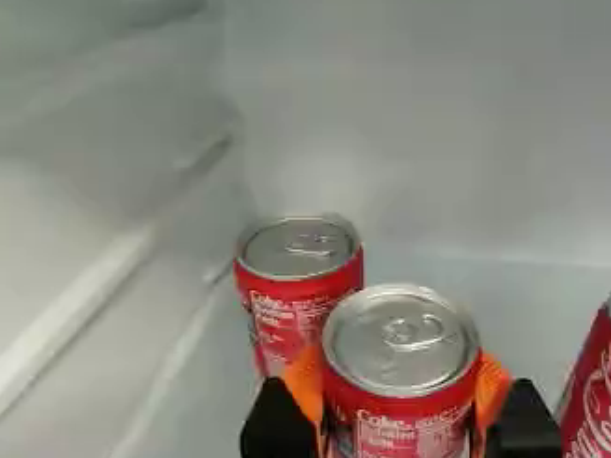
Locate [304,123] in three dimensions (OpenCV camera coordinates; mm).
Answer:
(2, -78, 356)

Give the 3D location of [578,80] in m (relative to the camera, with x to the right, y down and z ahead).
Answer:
(0.186, -0.103, 0.288)

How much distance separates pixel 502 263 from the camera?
1.182 ft

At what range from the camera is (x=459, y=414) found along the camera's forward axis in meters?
0.130

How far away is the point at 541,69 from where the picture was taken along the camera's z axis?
292mm

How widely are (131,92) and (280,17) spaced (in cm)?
12.4

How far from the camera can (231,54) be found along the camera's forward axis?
34.5 cm

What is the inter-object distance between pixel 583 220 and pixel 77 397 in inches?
14.02

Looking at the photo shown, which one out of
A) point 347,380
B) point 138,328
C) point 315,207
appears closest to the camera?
point 347,380

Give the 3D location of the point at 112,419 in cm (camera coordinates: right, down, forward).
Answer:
(-9.7, 9.9, 24.1)

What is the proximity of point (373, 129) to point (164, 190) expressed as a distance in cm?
15.4

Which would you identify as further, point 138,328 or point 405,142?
point 405,142

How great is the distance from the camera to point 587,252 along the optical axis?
33.9 cm

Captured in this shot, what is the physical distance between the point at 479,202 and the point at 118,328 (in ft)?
0.870

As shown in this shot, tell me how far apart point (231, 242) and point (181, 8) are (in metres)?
0.154

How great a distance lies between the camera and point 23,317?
197 millimetres

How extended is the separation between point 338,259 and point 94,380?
13.3 cm

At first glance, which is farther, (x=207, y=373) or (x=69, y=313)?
(x=207, y=373)

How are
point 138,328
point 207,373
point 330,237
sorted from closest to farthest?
1. point 330,237
2. point 138,328
3. point 207,373

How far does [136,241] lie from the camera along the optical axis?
0.259 m

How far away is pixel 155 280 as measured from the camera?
0.903ft

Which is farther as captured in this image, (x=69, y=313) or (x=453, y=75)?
(x=453, y=75)

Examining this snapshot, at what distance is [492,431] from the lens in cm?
11.5
